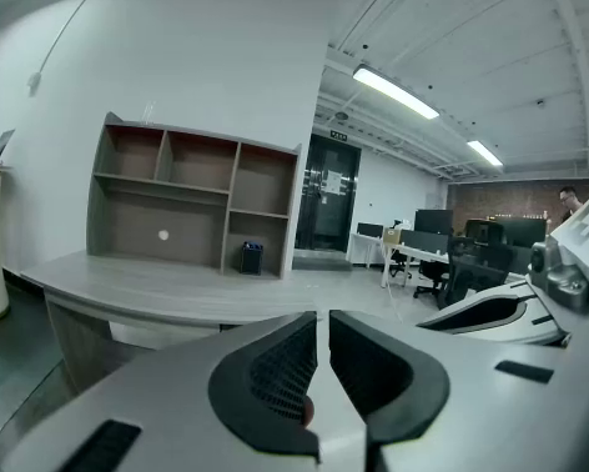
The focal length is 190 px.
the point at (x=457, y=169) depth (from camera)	142.9 in.
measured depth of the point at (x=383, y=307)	83.9 in.
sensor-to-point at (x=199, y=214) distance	32.2 in.
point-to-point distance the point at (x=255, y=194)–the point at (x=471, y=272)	61.8 in.
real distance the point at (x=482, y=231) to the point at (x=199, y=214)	67.0 in.
